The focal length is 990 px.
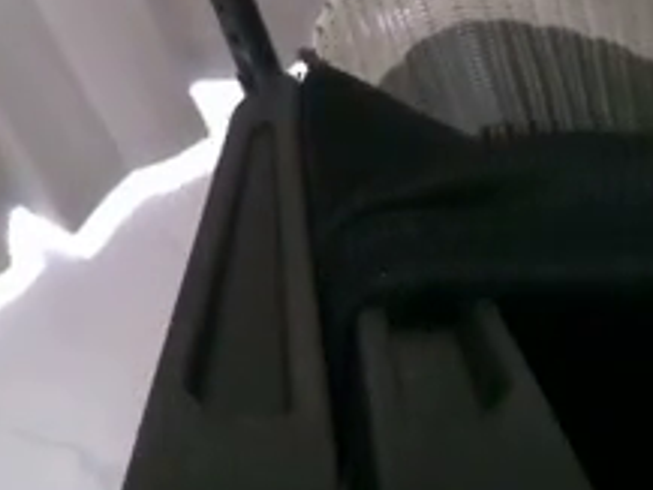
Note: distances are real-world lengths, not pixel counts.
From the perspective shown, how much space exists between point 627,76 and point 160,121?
613mm

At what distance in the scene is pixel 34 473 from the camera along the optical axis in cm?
124.1

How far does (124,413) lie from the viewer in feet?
4.16

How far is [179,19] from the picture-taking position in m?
1.25

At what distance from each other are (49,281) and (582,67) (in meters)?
0.79

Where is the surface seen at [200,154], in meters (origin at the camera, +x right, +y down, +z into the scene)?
(-0.190, -0.133, 1.424)

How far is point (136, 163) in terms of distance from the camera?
1351 mm

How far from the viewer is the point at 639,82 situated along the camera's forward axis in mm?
1032

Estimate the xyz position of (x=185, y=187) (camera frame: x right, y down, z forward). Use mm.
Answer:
(-216, -86, 1458)

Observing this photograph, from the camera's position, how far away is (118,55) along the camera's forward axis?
1.22 meters

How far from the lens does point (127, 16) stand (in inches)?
47.05

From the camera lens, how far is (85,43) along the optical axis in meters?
1.18

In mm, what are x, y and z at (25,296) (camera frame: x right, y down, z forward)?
(-437, 74, 1390)

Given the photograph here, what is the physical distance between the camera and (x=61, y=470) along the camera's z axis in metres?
1.24
